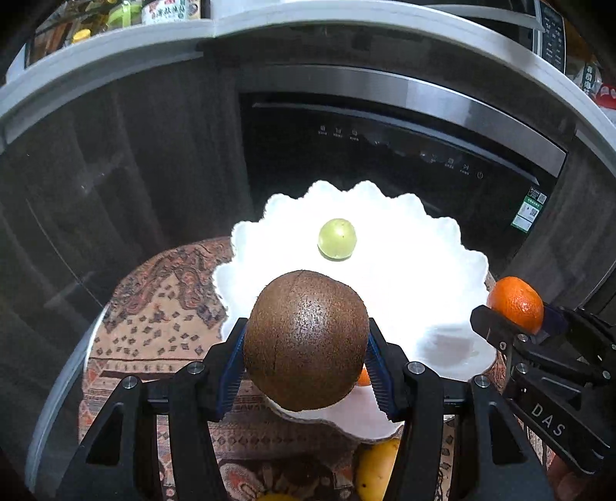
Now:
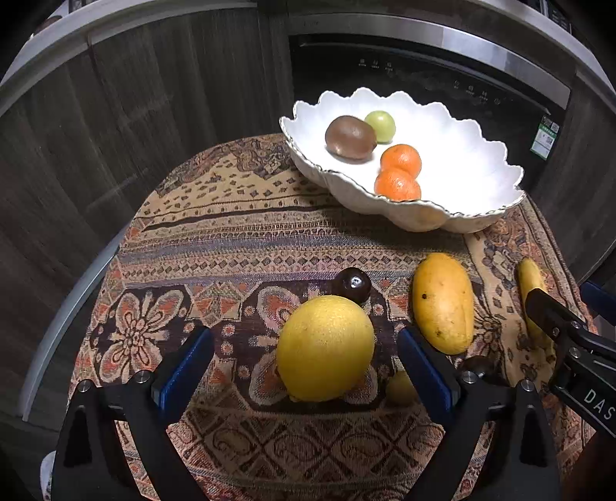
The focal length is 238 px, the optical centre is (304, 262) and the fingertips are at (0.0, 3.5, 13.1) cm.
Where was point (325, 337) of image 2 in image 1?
out of view
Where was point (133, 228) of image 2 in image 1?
[91, 371]
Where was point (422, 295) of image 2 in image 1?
[362, 484]
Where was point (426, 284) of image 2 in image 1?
[366, 475]
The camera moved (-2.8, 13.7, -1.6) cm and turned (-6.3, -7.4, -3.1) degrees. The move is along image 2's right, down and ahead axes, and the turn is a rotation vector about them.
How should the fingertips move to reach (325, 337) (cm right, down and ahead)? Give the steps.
In image 1: out of view, so can't triangulate
Depth ≈ 11.1 cm
Right of the camera = (x − centre x) × depth ÷ focal length = (325 − 304) × 11.1 ÷ 238 = 1.0 cm
Down from the camera = (y − centre y) × depth ÷ focal length = (337 − 262) × 11.1 ÷ 238 = 3.5 cm
From the fingertips = (right, down, depth) − fingertips = (1.0, 3.5, 11.1) − (0.0, 3.5, 13.1) = (1.0, 0.0, -2.0) cm
Between the fingers? yes
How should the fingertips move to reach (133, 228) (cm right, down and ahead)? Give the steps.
In image 1: (91, 371)
Lens distortion: too large to triangulate
Depth ≈ 23.4 cm
Right of the camera ≈ -21.0 cm
Down from the camera ≈ -4.1 cm
From the fingertips = (right, down, depth) − fingertips = (-21.0, -4.1, 23.4) − (0.0, 3.5, 13.1) = (-21.0, -7.6, 10.3) cm
Between the fingers? no
